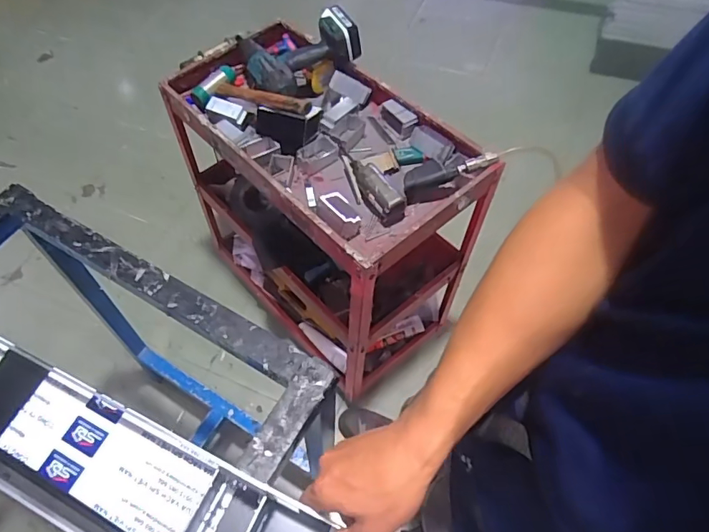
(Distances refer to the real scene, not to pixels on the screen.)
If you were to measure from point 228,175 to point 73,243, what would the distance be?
664 mm

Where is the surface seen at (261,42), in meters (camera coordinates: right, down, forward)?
(-0.228, -0.531, 1.166)

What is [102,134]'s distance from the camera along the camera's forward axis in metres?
1.97

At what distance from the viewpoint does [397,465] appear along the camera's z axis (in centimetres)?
37.7

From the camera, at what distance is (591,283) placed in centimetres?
36.9

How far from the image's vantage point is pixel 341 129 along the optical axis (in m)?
1.03

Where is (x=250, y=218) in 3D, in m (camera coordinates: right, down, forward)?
(-0.266, -0.120, 1.214)

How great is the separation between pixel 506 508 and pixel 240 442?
103.3 cm

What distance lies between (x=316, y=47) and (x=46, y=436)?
2.905 feet

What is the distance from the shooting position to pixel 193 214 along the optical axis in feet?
5.79

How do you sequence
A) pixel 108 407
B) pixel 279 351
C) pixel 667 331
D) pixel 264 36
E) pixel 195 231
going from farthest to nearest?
pixel 195 231 → pixel 264 36 → pixel 279 351 → pixel 108 407 → pixel 667 331

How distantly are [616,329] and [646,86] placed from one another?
0.15 meters

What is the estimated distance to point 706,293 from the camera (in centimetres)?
26.2

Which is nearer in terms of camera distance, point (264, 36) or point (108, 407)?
point (108, 407)

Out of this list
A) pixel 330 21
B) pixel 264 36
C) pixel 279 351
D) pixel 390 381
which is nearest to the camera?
pixel 279 351

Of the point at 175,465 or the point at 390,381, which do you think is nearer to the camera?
the point at 175,465

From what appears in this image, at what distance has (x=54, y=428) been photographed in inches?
19.52

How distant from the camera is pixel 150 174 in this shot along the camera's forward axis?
6.218ft

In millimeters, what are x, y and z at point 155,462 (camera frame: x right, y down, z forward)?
(-207, 203, 483)

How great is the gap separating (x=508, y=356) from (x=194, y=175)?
1110 millimetres

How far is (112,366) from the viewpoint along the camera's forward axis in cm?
145.4

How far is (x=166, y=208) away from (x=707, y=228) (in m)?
1.74

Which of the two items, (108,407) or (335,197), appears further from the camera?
(335,197)
